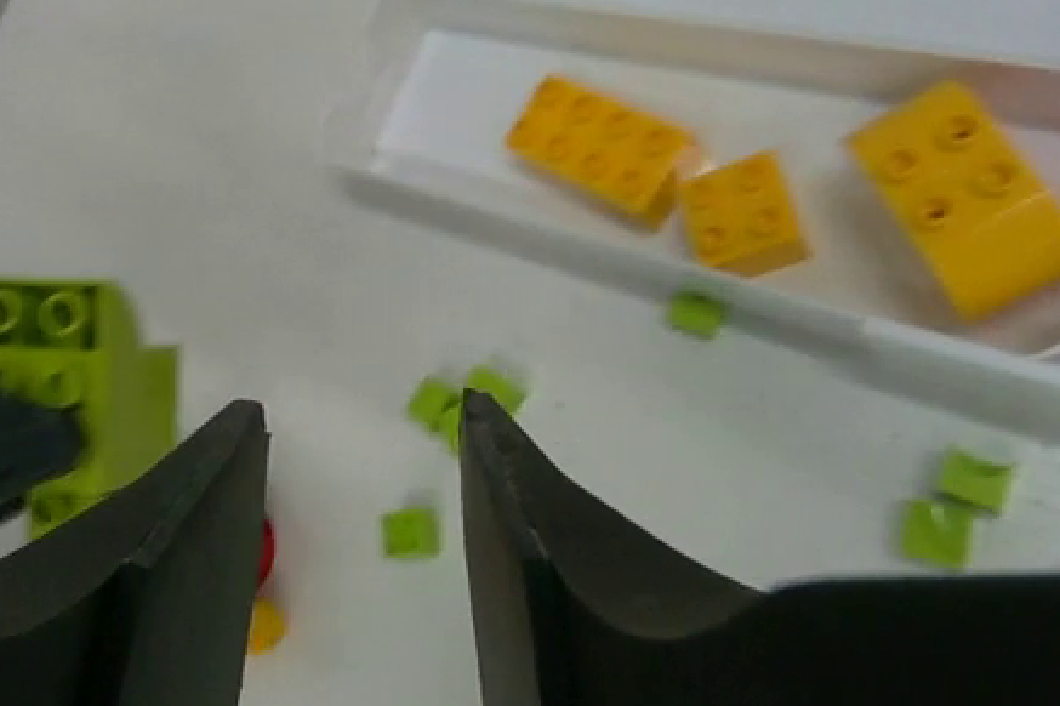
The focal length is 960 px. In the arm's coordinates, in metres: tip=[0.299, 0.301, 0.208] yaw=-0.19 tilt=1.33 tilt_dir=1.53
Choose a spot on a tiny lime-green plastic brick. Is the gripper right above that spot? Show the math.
Tiny lime-green plastic brick: pixel (937, 527)
Where the gripper would land: (699, 558)
Gap right in the picture ≈ 0.067 m
Gap up in the picture ≈ 0.001 m
Picture right, in the arm's axes = (cos(yaw), sin(yaw)) = (cos(-0.19), sin(-0.19)) = (0.982, -0.189)
Picture up, in the arm's axes = (-sin(yaw), cos(yaw)) = (0.189, 0.982)
Move = gap right × picture right + gap up × picture up = 0.067 × (0.982, -0.189) + 0.001 × (0.189, 0.982) = (0.066, -0.012) m
New position = tip + move = (0.299, 0.301) + (0.066, -0.012) = (0.365, 0.289) m
Distance to move = √(0.066² + (-0.012)²) = 0.067 m
Lined up (within 0.02 m)? 0.067 ≥ 0.02, so no
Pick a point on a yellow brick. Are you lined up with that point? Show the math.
Yellow brick: pixel (964, 195)
Where the gripper would land: (699, 558)
Gap right in the picture ≈ 0.092 m
Gap up in the picture ≈ 0.077 m
Picture right, in the arm's axes = (cos(yaw), sin(yaw)) = (cos(-0.19), sin(-0.19)) = (0.982, -0.189)
Picture up, in the arm's axes = (-sin(yaw), cos(yaw)) = (0.189, 0.982)
Move = gap right × picture right + gap up × picture up = 0.092 × (0.982, -0.189) + 0.077 × (0.189, 0.982) = (0.105, 0.058) m
New position = tip + move = (0.299, 0.301) + (0.105, 0.058) = (0.404, 0.359) m
Distance to move = √(0.105² + 0.058²) = 0.120 m
Lined up (within 0.02 m)? 0.120 ≥ 0.02, so no
